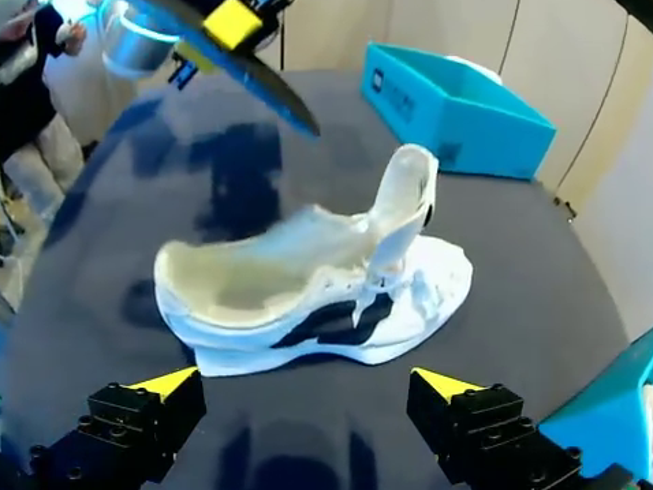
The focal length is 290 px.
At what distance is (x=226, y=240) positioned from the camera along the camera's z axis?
1.065 feet

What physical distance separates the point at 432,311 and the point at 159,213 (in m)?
0.355

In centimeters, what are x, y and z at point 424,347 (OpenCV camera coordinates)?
(9.9, 10.0, 26.2)

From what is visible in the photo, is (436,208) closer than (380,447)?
No

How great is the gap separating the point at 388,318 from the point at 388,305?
0.50 inches

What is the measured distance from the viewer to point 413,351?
25.9 centimetres

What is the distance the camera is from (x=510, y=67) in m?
1.373

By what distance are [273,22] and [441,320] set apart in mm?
307

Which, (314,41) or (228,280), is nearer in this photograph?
(228,280)

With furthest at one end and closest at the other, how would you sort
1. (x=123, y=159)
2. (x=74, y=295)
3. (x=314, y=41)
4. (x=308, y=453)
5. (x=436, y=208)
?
(x=314, y=41), (x=123, y=159), (x=436, y=208), (x=74, y=295), (x=308, y=453)

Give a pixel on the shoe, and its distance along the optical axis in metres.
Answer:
(317, 283), 0.173 metres

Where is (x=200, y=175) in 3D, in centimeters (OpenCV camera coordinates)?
(-19.1, -11.0, 40.3)

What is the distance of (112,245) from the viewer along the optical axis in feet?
1.001

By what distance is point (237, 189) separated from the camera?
0.386 m

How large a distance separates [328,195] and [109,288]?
0.307 meters

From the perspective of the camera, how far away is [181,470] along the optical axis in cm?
16.3

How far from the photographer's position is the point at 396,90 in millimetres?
485

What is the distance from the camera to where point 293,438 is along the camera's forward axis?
0.648 ft
